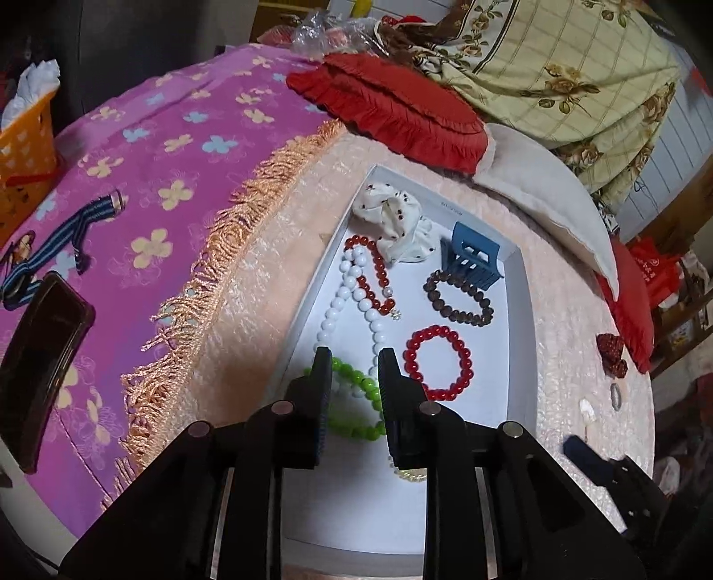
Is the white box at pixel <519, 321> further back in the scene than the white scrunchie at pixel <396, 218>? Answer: yes
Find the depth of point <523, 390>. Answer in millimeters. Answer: 209 mm
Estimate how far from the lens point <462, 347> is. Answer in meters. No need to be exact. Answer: 0.22 m
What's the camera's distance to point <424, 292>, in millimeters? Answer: 241 mm
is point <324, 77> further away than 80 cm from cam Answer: no
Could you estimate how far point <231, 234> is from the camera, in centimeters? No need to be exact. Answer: 21 cm
